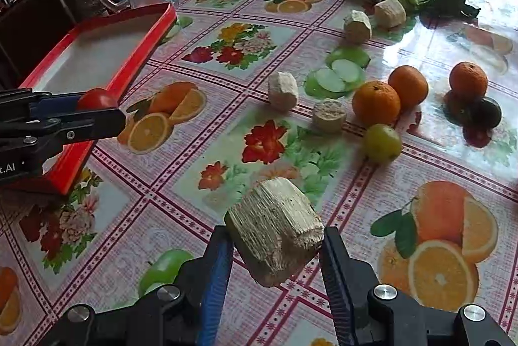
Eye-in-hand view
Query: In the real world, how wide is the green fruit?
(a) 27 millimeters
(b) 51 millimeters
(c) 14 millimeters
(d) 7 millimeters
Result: (a) 27 millimeters
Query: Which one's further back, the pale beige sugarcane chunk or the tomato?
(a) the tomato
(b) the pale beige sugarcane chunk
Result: (a) the tomato
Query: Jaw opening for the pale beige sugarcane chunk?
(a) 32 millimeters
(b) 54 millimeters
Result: (a) 32 millimeters
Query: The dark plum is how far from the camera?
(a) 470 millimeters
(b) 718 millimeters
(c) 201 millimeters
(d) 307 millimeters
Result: (c) 201 millimeters
